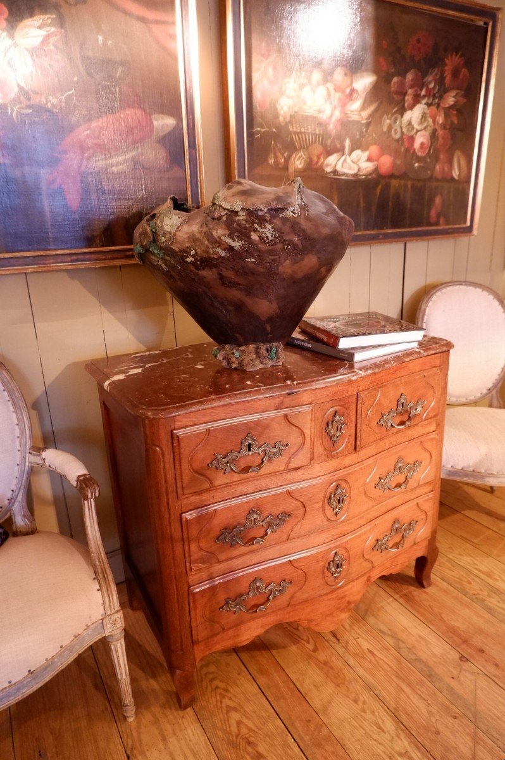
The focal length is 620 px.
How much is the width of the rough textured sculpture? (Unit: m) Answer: About 0.53 meters
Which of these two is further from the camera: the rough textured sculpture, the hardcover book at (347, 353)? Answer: The hardcover book
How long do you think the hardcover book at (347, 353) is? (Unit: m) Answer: About 0.41 meters
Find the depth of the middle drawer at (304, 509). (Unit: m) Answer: About 1.94 meters
